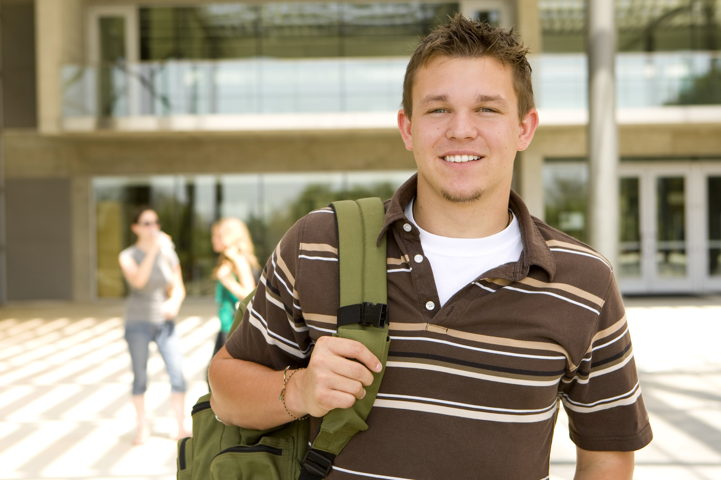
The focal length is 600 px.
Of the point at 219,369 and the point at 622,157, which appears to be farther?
the point at 622,157

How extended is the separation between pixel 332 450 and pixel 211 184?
1585 centimetres

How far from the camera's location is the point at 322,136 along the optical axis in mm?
16188

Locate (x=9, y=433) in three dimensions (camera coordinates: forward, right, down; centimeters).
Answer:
(559, -327, 181)

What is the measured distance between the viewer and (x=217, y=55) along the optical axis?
17.2 meters

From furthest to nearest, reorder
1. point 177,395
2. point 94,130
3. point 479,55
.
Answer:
1. point 94,130
2. point 177,395
3. point 479,55

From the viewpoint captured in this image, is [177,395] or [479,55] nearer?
[479,55]

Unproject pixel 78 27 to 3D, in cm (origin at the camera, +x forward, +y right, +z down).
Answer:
(1636, -771, -581)

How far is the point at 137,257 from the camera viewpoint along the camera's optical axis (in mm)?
5625

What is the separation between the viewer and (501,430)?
1456 mm

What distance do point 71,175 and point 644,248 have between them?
15883mm

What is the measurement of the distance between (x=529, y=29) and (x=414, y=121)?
53.2ft

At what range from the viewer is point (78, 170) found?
1675 centimetres

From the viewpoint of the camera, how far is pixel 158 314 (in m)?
5.48

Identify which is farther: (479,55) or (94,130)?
(94,130)

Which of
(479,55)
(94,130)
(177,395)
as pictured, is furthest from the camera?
(94,130)

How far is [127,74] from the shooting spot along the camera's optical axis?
580 inches

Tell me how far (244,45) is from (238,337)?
16897 mm

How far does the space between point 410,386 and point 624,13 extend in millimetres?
18135

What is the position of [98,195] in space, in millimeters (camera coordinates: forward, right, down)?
(16922, -7417, -1271)

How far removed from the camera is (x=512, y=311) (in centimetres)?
147

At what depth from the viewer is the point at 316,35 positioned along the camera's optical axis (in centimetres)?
1711

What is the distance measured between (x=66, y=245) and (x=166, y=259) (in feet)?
41.8
